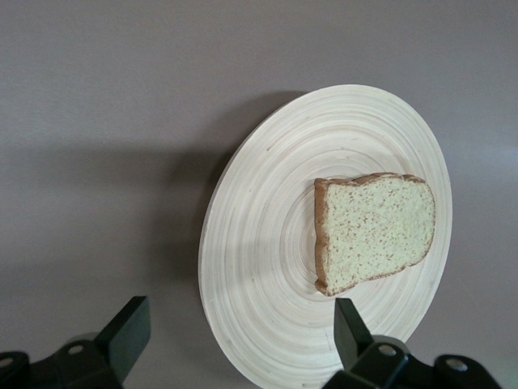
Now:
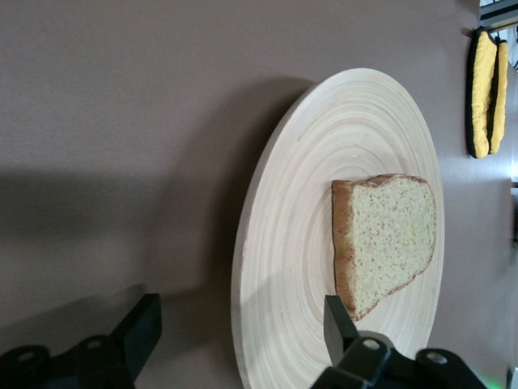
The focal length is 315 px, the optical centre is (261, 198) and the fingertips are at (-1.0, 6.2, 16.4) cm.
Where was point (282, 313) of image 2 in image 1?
[253, 279]
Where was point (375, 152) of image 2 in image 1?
[367, 153]
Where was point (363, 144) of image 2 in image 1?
[351, 147]
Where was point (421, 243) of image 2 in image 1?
[414, 238]
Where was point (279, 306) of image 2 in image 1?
[250, 274]
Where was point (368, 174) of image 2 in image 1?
[360, 172]
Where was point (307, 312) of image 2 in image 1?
[283, 282]
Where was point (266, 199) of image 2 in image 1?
[232, 196]
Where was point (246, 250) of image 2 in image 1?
[209, 232]
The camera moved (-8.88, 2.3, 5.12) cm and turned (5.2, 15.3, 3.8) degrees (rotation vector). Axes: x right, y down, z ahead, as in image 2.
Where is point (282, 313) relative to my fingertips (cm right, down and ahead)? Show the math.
Same point in image 1: (253, 279)
Lens distortion: small
Without the rotation = (253, 279) rotated by (-5.2, -15.3, -3.8) degrees = (172, 318)
Shift in x = 172 − 282 = -110 px
Pixels from centre = 172 − 261 = -89 px
Depth = (focal length × move right − pixels from centre × move ahead) / shift = (315 × (-8.88) − (-89) × 5.12) / (-110) = (-2797.2 − (-455.68)) / (-110) = -2341.52 / (-110) = 21.3 cm
Right of the camera = (x − centre x) × depth / focal length = (282 − 261) × 21.3 / 315 = 1.4 cm
Down from the camera = (y − centre y) × depth / focal length = (313 − 198) × 21.3 / 315 = 7.8 cm
From the fingertips = (right, down, depth) − fingertips = (1.4, 7.8, 21.3) − (-1.0, 6.2, 16.4) = (2.4, 1.6, 4.9) cm
Between the fingers? no
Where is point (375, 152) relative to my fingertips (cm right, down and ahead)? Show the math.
Same point in image 1: (367, 153)
Lens distortion: small
Without the rotation = (367, 153) rotated by (-5.2, -15.3, -3.8) degrees = (277, 180)
Shift in x = 277 − 375 = -98 px
Pixels from centre = 277 − 261 = 16 px
Depth = (focal length × move right − pixels from centre × move ahead) / shift = (315 × (-8.88) − 16 × 5.12) / (-98) = (-2797.2 − 81.92) / (-98) = -2879.12 / (-98) = 29.4 cm
Right of the camera = (x − centre x) × depth / focal length = (375 − 261) × 29.4 / 315 = 10.6 cm
Down from the camera = (y − centre y) × depth / focal length = (152 − 198) × 29.4 / 315 = -4.3 cm
From the fingertips = (right, down, depth) − fingertips = (10.6, -4.3, 29.4) − (-1.0, 6.2, 16.4) = (11.6, -10.5, 13.0) cm
Between the fingers? no
